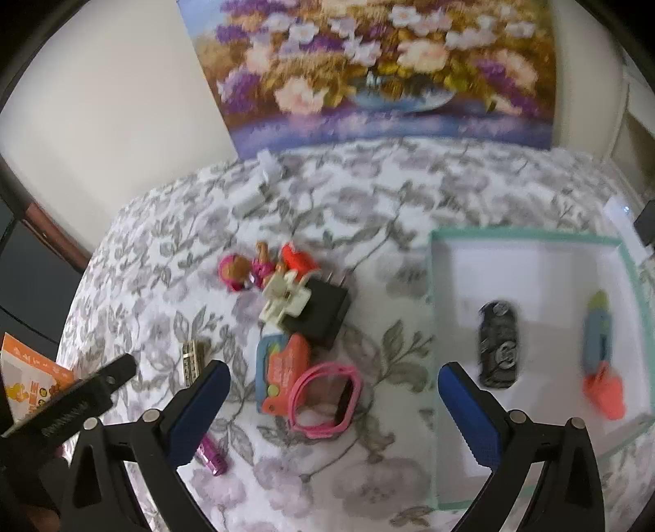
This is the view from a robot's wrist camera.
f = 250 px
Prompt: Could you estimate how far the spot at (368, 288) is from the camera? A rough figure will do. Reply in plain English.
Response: The camera sees the spot at (368, 288) at a depth of 23cm.

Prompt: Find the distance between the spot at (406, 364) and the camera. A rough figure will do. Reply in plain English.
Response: In camera coordinates, the spot at (406, 364) has a depth of 19cm.

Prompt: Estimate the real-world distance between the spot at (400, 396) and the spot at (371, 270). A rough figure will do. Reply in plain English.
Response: The spot at (371, 270) lies at a distance from the spot at (400, 396) of about 12cm.

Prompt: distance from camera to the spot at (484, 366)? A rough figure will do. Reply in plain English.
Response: The spot at (484, 366) has a depth from the camera of 16cm.

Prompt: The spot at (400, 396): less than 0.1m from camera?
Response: No.

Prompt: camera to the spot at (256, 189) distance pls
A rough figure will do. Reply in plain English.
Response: Looking through the camera, the spot at (256, 189) is about 32cm away.

